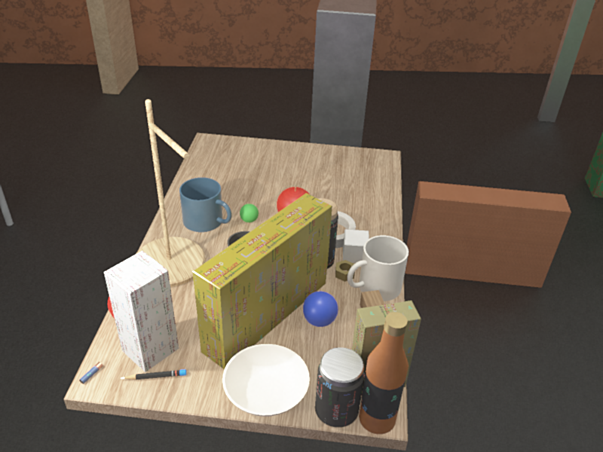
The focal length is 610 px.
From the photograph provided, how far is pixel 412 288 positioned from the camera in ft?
8.385

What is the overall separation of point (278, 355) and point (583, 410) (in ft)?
5.030

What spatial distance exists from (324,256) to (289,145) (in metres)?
0.551

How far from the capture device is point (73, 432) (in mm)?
1972

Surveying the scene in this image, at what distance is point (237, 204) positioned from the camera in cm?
141.8

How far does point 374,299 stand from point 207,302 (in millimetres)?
338

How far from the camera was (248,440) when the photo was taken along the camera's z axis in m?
1.973

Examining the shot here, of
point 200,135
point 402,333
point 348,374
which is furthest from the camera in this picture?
point 200,135

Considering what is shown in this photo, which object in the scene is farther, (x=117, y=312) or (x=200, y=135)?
(x=200, y=135)

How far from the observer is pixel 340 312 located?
116.1 cm

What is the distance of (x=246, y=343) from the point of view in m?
1.064

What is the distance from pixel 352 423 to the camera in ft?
3.186

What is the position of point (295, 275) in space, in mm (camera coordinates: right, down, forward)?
(-10, 89, 1101)

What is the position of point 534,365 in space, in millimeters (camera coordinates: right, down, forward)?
(864, 519, 2255)

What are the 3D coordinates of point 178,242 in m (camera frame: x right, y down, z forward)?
(-0.260, 0.036, 1.281)

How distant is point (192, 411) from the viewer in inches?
38.51

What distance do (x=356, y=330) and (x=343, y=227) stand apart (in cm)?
44.0

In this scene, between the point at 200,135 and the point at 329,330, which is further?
the point at 200,135

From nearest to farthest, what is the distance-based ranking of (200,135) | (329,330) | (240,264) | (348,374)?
(348,374), (240,264), (329,330), (200,135)

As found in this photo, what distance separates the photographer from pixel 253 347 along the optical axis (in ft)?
3.410

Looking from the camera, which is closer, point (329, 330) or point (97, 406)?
point (97, 406)

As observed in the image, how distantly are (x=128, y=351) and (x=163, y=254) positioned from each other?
26.0cm

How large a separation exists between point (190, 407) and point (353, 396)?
270 millimetres
